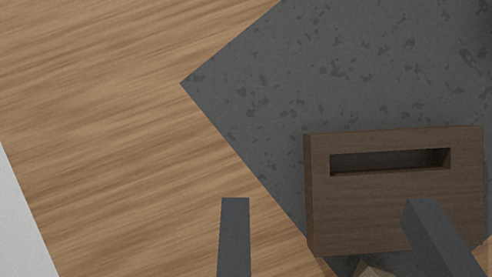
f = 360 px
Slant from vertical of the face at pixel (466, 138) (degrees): 90
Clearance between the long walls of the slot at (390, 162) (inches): 0.7
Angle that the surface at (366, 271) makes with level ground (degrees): 90
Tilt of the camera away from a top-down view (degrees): 6
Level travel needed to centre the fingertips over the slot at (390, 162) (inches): 3.8
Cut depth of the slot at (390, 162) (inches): 0.9
